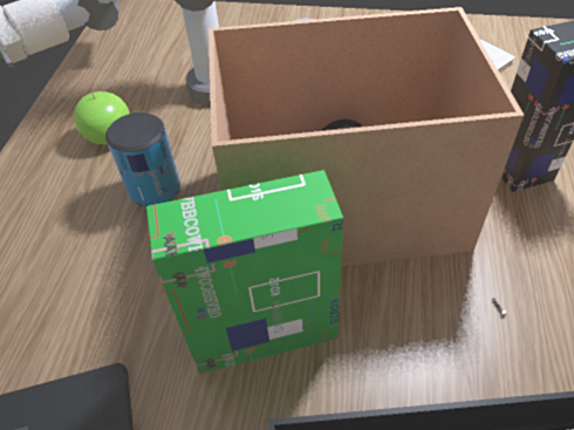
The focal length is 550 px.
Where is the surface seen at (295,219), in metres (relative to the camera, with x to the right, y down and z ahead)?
(0.008, 0.004, 0.456)

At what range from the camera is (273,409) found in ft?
1.871

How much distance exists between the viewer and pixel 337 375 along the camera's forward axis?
1.937 ft

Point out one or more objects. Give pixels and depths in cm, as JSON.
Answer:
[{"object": "can", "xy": [144, 158], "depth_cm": 69.4}, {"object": "box", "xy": [251, 268], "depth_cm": 47.7}]

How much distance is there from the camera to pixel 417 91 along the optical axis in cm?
73.3

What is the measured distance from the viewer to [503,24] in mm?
1022

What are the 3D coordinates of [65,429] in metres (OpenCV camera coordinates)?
(-0.224, 0.217, 0.558)

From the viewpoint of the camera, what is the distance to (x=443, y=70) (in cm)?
71.1

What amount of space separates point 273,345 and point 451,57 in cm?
41.6

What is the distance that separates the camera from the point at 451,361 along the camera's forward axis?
0.593 meters

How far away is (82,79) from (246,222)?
0.642 meters

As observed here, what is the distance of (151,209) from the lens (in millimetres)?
471

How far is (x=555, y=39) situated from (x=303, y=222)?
1.289 ft

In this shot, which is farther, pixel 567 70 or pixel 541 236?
pixel 541 236

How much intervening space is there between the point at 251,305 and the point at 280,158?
144 mm

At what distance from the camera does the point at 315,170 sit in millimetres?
550
